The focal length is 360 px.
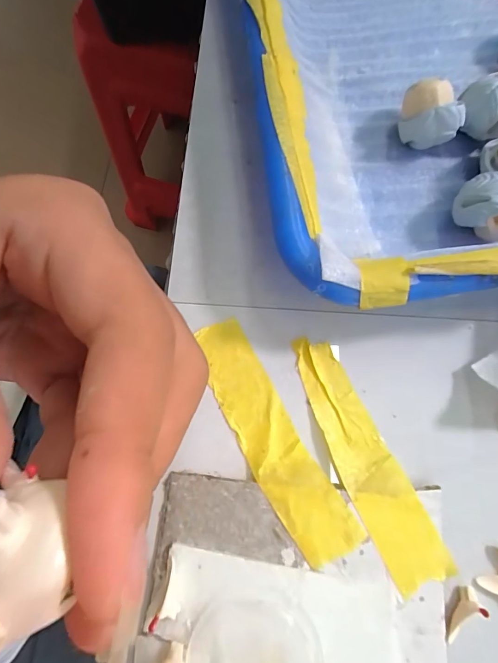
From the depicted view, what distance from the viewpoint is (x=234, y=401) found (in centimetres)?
13.4

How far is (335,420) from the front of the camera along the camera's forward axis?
0.132m

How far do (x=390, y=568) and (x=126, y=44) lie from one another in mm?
625

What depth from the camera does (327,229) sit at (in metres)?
0.138

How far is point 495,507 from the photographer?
0.421ft

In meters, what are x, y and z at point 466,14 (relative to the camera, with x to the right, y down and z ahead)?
(0.108, -0.156, 0.158)

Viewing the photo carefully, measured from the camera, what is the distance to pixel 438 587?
122mm

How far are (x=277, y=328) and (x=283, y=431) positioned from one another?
3.6 centimetres

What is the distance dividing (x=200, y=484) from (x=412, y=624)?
0.076m

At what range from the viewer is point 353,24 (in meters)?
0.159

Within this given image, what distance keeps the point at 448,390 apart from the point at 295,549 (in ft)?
0.249

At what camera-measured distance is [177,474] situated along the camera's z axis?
0.422 feet

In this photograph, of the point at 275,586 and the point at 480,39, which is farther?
the point at 480,39

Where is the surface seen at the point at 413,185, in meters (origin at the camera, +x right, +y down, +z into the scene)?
(0.070, -0.062, 0.145)

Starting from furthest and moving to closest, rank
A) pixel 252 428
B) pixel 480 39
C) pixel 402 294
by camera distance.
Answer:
pixel 480 39 > pixel 252 428 > pixel 402 294

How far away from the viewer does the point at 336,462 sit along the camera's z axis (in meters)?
0.127

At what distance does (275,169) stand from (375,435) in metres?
0.101

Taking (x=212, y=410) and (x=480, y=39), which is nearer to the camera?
(x=212, y=410)

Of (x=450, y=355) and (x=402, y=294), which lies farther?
(x=450, y=355)

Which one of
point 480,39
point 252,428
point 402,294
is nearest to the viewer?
point 402,294

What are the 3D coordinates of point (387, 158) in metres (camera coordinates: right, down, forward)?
(0.060, -0.075, 0.147)

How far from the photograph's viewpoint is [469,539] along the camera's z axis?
126 millimetres
